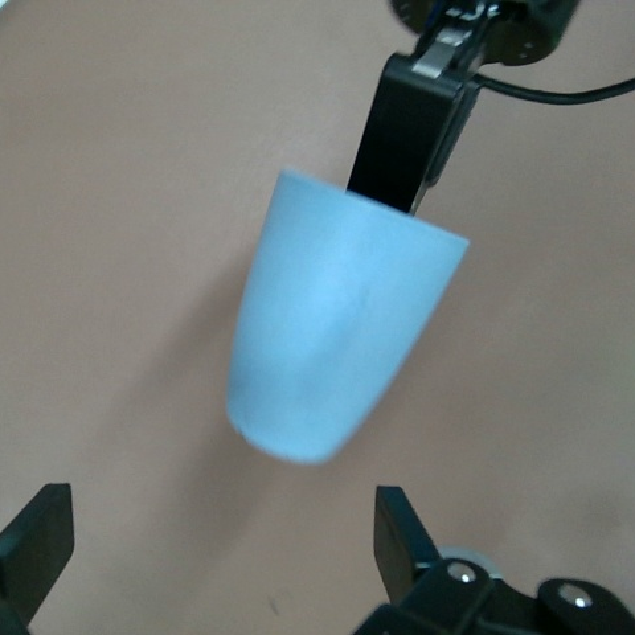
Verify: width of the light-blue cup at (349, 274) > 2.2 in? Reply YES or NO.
YES.
